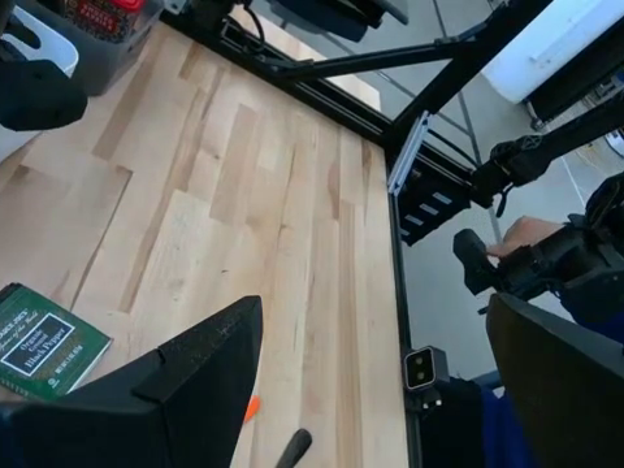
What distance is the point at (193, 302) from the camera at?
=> It's roughly 0.417 m from the lens.
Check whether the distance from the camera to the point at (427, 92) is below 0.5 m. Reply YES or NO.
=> NO
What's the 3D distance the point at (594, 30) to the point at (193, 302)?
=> It's about 4.322 m.
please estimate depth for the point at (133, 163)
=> Roughly 0.464 m from the viewpoint.
